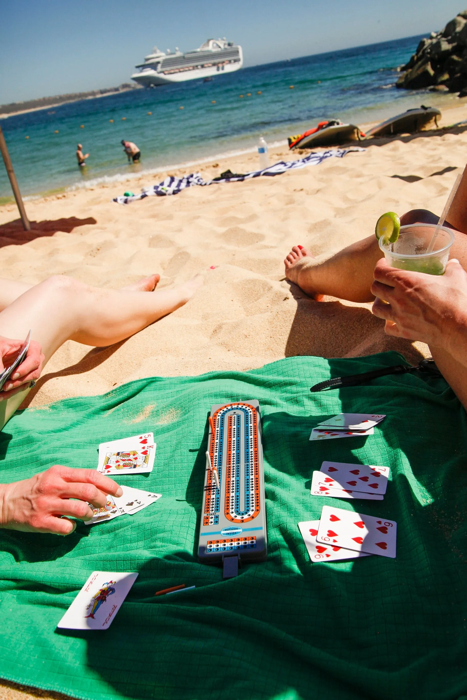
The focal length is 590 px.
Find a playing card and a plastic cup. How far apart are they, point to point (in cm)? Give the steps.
Playing card: pixel (357, 531), depth: about 72.6 cm
Plastic cup: pixel (419, 248), depth: about 78.8 cm
Difference across the image: about 37.1 cm
Depth difference = 78.8 - 72.6 = 6.2 cm
Distance = sqrt(difference across the image^2 + depth difference^2) = sqrt(37.1^2 + 6.2^2) = 37.6 cm
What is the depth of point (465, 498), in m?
0.73
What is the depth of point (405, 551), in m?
0.70
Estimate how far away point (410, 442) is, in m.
0.82
